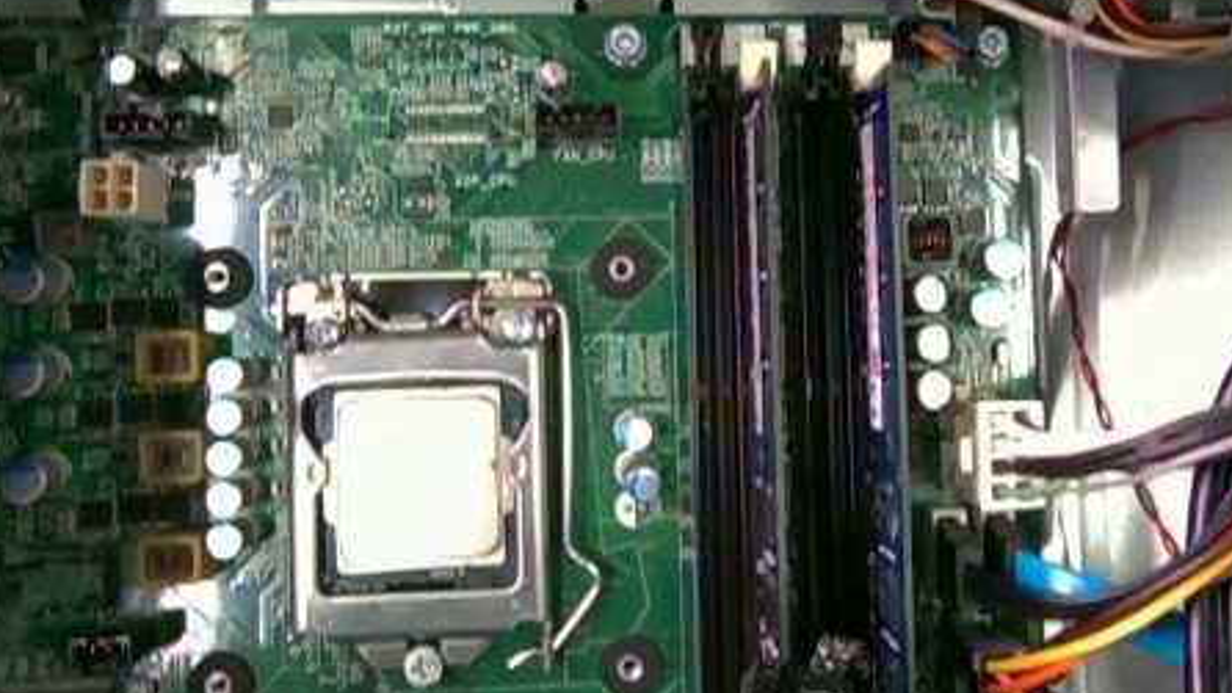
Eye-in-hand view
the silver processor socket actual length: 71 mm
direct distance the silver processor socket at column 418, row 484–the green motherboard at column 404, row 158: 61 mm
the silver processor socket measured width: 50 mm
